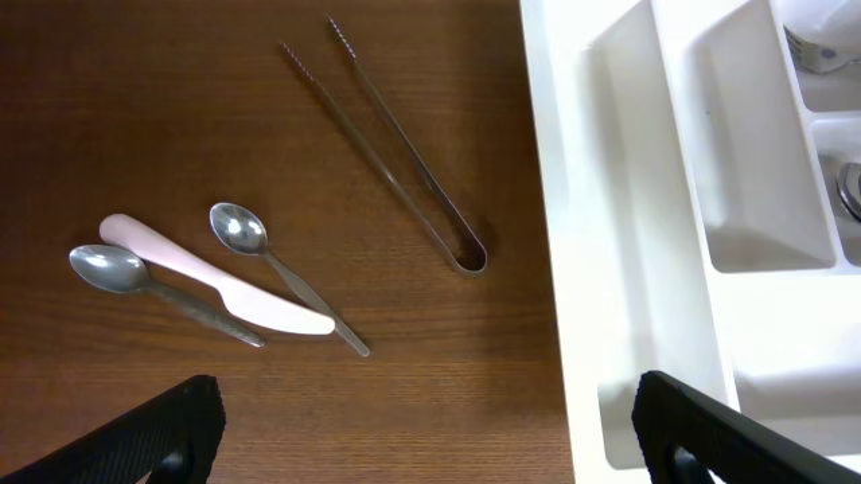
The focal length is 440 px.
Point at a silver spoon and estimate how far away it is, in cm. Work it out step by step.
Position in the image: (237, 226)
Opposite edges: (214, 205), (365, 356)
Size in the image = √((365 − 214)² + (356 − 205)²) = 214 px
True size ≈ 13.9 cm
Depth = focal length × true size / size in the image = 440 × 13.9 / 214 = 28.6 cm
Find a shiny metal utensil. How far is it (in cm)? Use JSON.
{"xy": [471, 264], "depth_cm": 30.0}
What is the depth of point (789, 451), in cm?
6.1
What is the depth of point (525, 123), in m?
0.325
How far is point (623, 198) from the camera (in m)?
0.312
